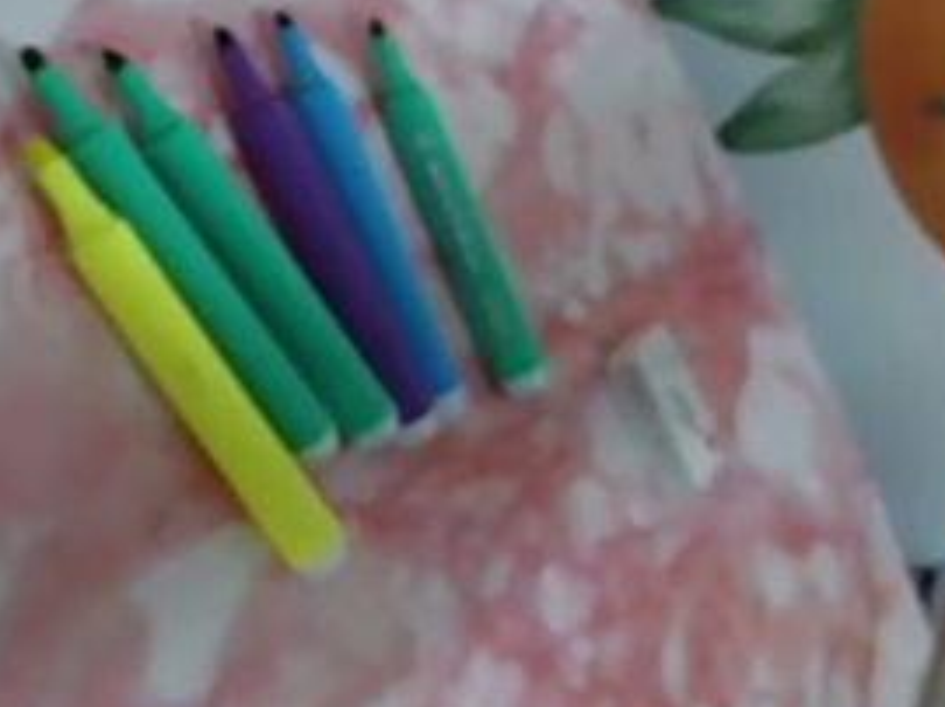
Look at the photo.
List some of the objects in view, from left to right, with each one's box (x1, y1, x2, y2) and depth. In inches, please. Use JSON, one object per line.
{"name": "green marker", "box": [21, 49, 336, 458], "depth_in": 13.4}
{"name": "yellow marker", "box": [24, 136, 346, 570], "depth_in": 13.2}
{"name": "green marker", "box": [108, 52, 399, 444], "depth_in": 14.4}
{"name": "purple marker", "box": [214, 28, 434, 424], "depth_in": 15.5}
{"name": "blue marker", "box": [273, 14, 466, 410], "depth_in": 16.2}
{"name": "green marker", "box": [371, 21, 546, 392], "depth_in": 17.8}
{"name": "white eraser", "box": [612, 326, 724, 490], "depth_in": 20.0}

